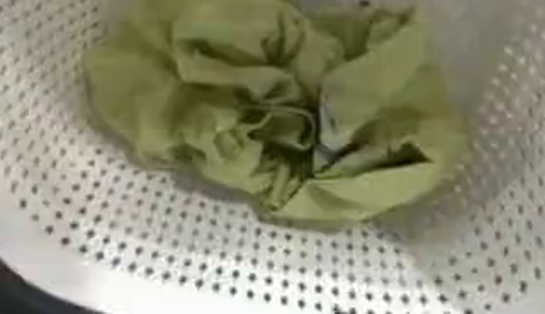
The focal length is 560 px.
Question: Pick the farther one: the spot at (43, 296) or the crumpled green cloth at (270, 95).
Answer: The crumpled green cloth at (270, 95)

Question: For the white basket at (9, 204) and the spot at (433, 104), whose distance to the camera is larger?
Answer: The spot at (433, 104)

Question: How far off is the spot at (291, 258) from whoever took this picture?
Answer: ~45.9 centimetres

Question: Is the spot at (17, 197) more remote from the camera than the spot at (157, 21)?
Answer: No

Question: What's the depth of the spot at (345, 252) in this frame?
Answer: ~47.7 centimetres

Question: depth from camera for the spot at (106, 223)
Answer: ~44.3 centimetres

